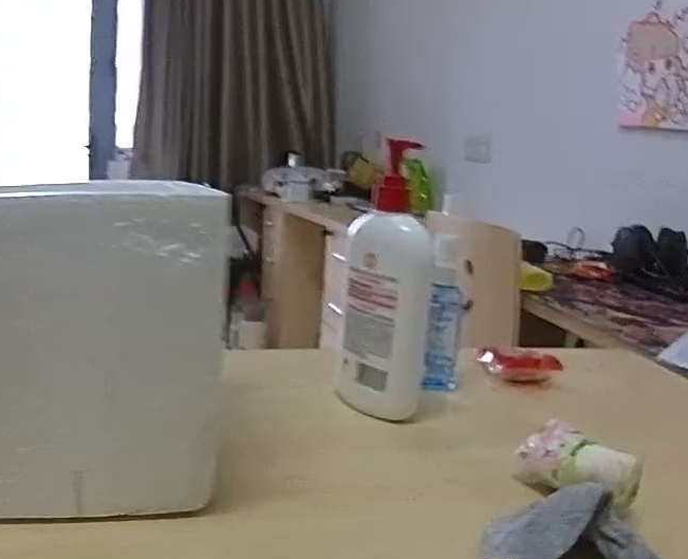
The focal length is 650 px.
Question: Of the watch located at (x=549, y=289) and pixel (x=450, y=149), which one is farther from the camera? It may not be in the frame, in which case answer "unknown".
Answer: unknown

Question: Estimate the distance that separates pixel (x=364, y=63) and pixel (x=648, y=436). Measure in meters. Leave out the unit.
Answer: 3.11

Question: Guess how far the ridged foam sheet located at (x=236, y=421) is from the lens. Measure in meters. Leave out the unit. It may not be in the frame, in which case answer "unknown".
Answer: unknown

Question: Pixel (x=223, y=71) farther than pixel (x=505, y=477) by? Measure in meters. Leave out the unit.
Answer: 3.17

